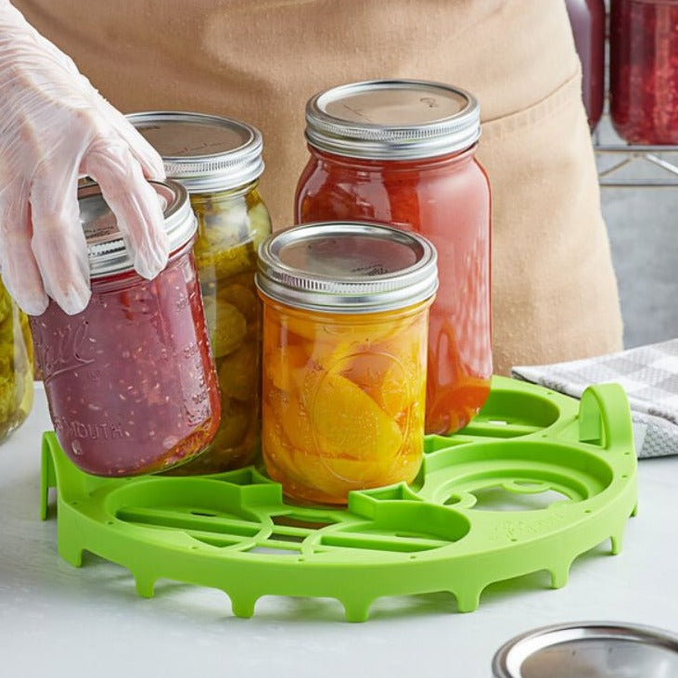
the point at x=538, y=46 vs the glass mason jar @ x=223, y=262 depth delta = 1.2 ft
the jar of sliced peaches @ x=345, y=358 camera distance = 3.7 ft
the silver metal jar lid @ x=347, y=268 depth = 3.7 ft
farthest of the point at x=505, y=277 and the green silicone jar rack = the point at x=505, y=277
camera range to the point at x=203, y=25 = 4.6 ft
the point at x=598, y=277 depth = 5.2 ft
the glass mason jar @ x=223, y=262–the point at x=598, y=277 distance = 1.6 ft
